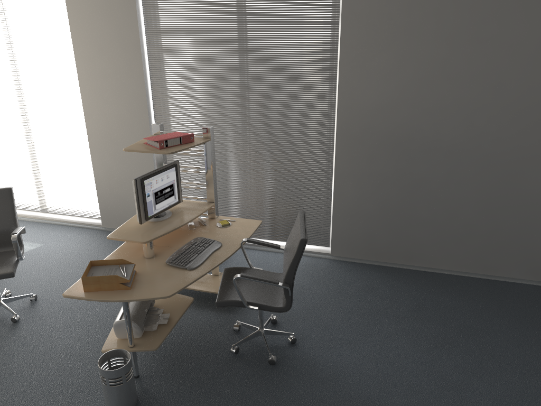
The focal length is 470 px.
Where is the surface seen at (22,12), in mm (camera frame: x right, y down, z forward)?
(-2636, -2028, 4989)

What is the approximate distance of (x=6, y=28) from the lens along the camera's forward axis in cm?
512

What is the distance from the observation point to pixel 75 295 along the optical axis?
3.11 meters

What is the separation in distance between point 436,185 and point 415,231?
514 millimetres

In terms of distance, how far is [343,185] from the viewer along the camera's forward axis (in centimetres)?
467

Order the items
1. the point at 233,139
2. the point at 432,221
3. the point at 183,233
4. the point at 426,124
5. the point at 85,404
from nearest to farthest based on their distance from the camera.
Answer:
the point at 85,404 < the point at 183,233 < the point at 426,124 < the point at 432,221 < the point at 233,139

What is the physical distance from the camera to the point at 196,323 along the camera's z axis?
13.1 ft

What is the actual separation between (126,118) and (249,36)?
1.63 metres

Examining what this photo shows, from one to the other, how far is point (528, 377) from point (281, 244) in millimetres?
2643

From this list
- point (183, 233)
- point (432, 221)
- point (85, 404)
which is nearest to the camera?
point (85, 404)

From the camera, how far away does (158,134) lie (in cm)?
405

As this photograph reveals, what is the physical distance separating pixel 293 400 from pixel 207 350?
2.73ft

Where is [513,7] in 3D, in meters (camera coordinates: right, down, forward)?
(1.94, -1.56, 3.73)

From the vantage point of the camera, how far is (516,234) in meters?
4.40

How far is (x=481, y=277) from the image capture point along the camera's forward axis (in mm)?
4613

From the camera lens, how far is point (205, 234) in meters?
3.91

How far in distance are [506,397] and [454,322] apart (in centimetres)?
83

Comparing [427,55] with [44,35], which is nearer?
[427,55]

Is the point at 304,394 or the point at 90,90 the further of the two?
the point at 90,90

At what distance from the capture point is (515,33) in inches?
149

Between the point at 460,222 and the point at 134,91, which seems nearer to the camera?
the point at 460,222

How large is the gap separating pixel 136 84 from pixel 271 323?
9.19ft

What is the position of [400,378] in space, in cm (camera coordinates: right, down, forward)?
(94, 127, 338)
